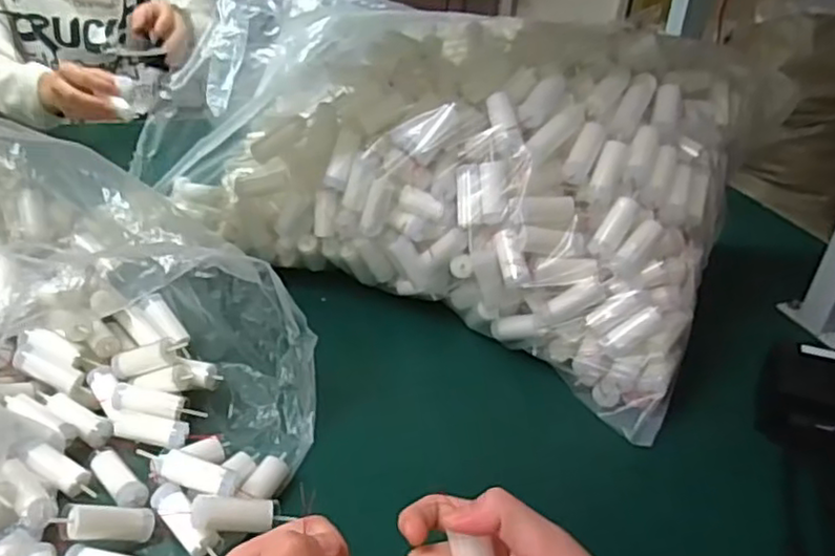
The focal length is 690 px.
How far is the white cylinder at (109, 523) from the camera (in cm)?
42.3
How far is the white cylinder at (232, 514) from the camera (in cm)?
41.9
